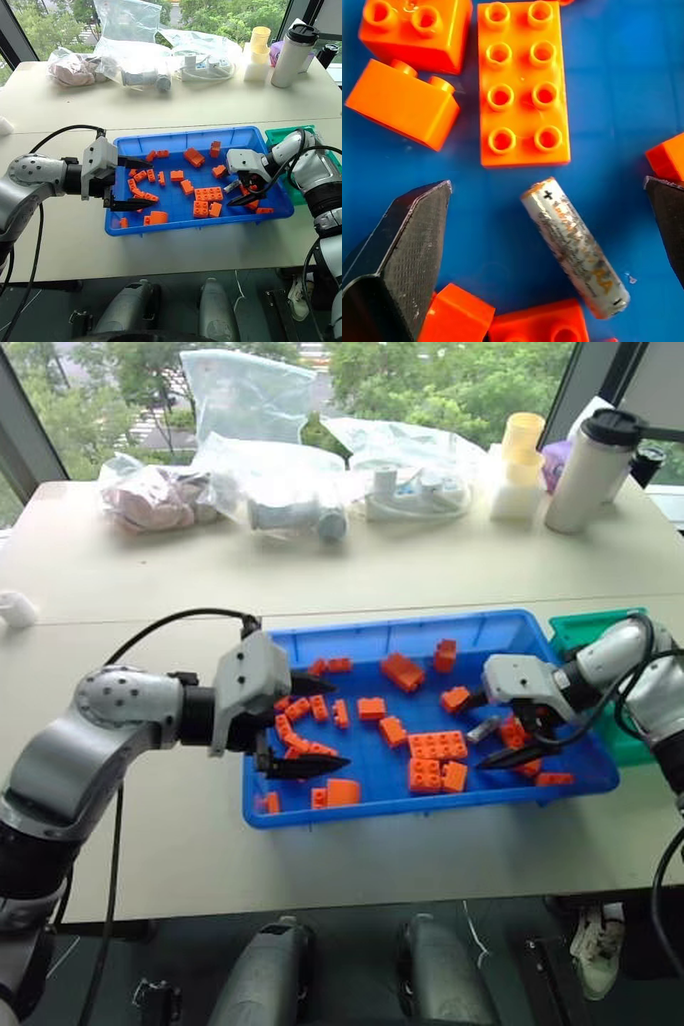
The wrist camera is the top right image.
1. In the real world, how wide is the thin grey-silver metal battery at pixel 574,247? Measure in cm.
1.4 centimeters
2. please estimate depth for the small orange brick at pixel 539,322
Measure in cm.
9.2 centimeters
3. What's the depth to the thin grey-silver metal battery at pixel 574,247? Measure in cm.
9.0 centimeters
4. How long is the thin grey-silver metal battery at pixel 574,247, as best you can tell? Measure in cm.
4.8 centimeters
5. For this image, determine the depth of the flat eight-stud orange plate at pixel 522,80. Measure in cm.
9.3 centimeters
